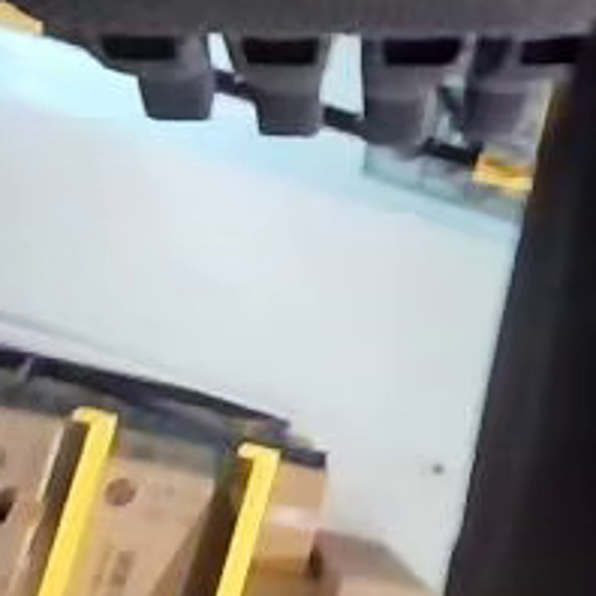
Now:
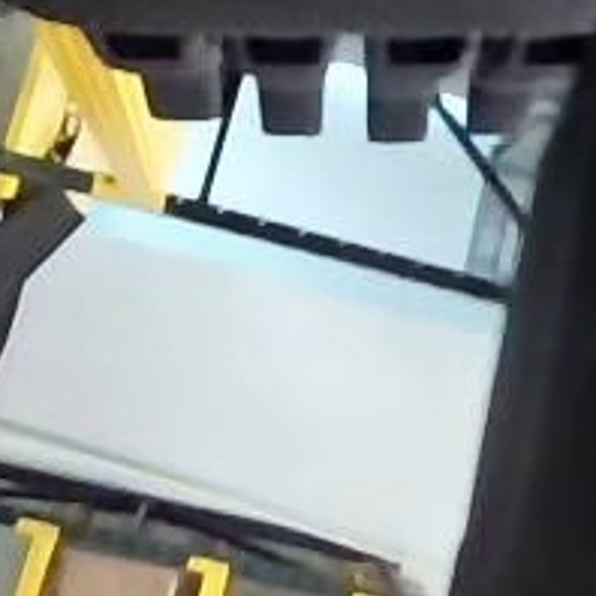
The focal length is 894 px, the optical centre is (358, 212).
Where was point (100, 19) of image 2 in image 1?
on the gripper
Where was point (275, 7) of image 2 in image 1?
on the gripper
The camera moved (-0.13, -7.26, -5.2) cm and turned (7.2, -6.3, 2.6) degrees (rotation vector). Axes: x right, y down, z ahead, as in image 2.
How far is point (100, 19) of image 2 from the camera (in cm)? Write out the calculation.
In image 1: it moves with the camera, so can't triangulate
Estimated depth: about 7.9 cm
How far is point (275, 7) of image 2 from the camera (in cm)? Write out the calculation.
In image 1: it moves with the camera, so can't triangulate
Estimated depth: about 7.0 cm
